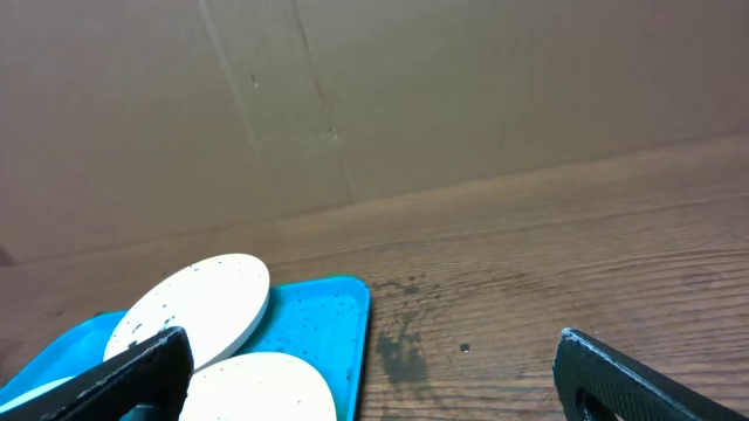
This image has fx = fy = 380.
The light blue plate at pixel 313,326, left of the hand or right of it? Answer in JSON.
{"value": "left"}
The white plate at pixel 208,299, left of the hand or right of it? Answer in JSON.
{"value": "left"}
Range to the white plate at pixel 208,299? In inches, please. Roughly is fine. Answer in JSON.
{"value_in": 18}
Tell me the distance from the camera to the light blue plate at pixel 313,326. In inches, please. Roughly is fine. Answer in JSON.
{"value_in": 15}
